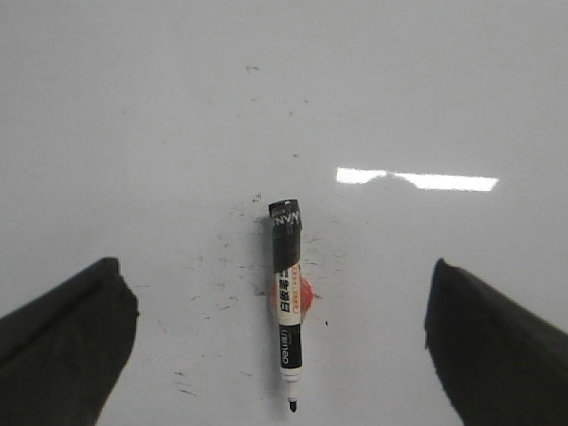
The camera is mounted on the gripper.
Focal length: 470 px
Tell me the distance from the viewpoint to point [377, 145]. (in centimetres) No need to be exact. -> About 33 centimetres
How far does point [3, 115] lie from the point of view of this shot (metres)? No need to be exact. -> About 0.34 metres
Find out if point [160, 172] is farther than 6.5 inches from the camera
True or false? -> True
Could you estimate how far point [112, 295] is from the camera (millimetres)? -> About 102 millimetres
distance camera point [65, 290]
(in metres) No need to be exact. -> About 0.09 metres
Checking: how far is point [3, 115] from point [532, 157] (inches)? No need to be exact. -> About 15 inches
